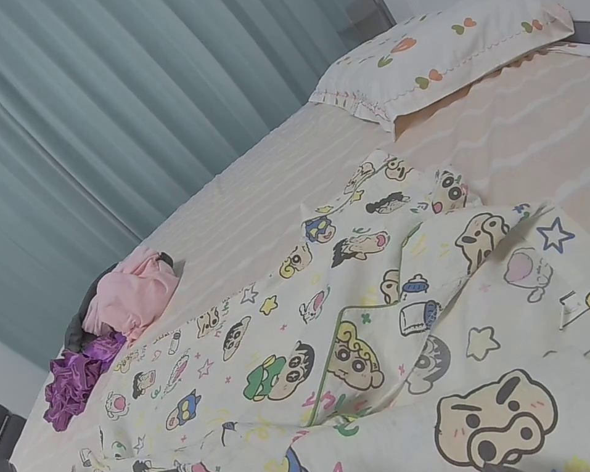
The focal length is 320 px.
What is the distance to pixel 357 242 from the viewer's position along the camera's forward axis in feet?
1.000

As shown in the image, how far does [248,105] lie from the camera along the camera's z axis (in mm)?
1564

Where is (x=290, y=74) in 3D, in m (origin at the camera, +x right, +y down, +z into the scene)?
(-0.032, -0.789, 1.538)

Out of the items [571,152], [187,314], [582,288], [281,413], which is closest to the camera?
[582,288]

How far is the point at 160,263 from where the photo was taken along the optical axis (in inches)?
25.36

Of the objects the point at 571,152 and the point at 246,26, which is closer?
the point at 571,152

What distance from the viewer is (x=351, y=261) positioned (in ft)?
0.934

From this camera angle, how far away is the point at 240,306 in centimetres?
37.5

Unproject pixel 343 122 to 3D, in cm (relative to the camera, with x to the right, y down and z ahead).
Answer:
(10.3, -25.6, 71.1)

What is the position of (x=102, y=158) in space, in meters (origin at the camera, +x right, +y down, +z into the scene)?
(-0.994, -0.441, 1.567)

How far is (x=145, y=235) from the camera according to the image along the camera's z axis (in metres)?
1.757

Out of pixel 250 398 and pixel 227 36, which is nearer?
pixel 250 398

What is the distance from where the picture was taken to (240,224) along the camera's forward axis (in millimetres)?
634

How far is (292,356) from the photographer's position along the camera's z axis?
9.30 inches

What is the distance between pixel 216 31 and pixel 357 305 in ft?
5.250

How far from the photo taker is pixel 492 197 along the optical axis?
0.258m

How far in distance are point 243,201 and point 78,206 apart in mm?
1415

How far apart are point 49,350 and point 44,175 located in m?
1.327

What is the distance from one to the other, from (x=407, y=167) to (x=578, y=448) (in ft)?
1.109

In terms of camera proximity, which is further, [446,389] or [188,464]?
[188,464]

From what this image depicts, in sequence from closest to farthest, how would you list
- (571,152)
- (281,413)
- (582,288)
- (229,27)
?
1. (582,288)
2. (281,413)
3. (571,152)
4. (229,27)

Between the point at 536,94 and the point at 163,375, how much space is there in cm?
61.7

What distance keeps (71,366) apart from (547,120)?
0.908 metres
